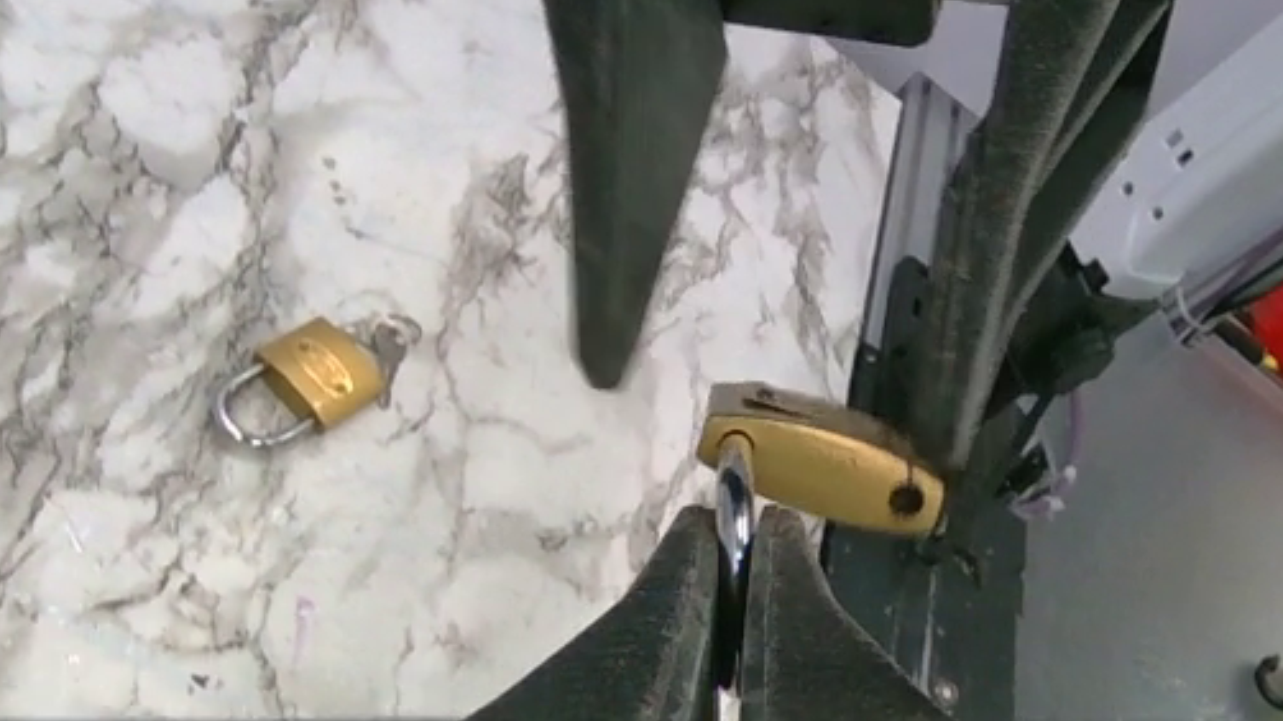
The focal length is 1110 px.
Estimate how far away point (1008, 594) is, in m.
0.594
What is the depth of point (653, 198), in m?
0.175
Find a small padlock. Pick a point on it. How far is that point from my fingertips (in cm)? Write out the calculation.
Where the fingertips would meet: at (741, 531), depth ≈ 14.9 cm
Small padlock: at (320, 372), depth ≈ 39.7 cm
Ahead = object depth − fingertip depth = 39.7 − 14.9 = 24.8 cm
Right of the fingertips ≈ -16.3 cm
Down from the fingertips ≈ -2.6 cm
Straight-line distance = √(ahead² + right² + down²) = √(24.8² + (-16.3)² + (-2.6)²) = 29.8 cm
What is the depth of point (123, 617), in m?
0.330
